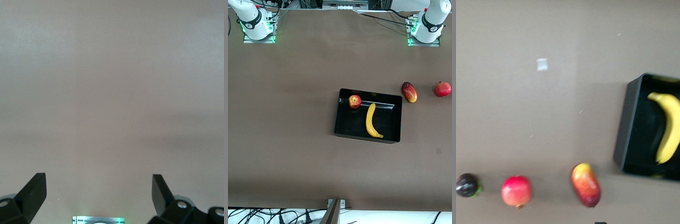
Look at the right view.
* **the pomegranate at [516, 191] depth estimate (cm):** 59.9
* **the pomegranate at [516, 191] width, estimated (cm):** 7.7
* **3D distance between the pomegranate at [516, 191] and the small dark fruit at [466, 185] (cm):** 12.7
